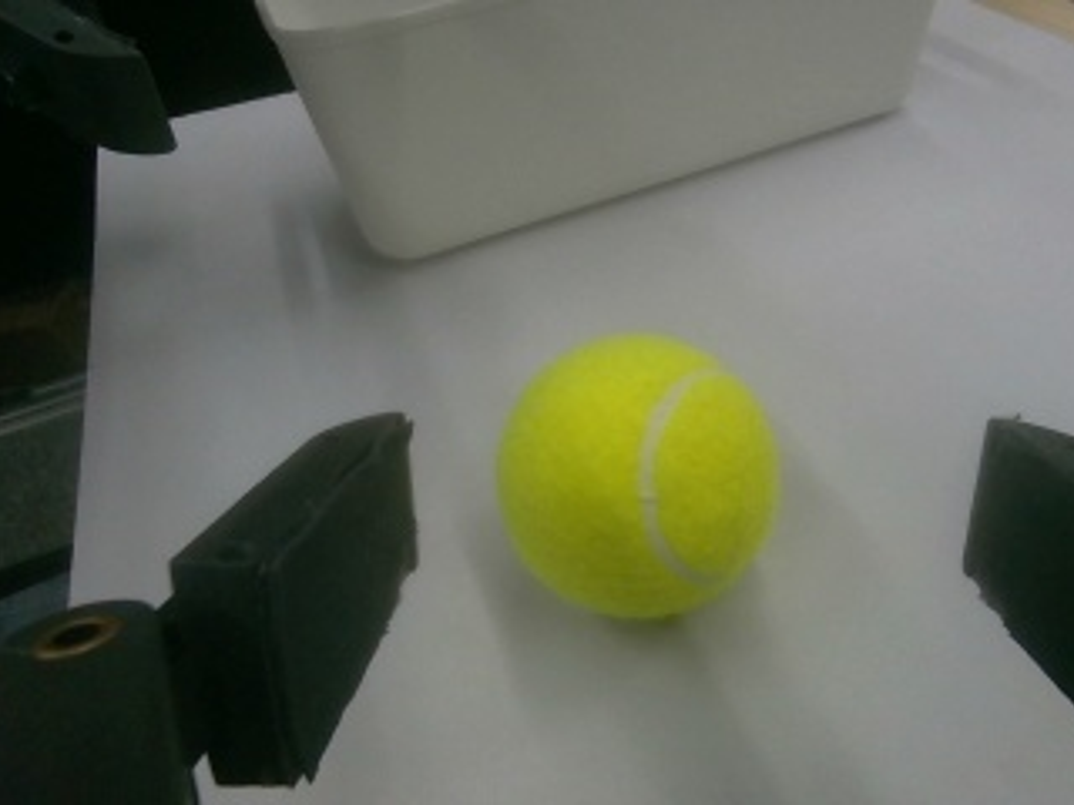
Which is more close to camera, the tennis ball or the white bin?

the tennis ball

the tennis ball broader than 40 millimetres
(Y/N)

Y

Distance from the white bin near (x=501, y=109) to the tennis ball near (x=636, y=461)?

about 173 millimetres

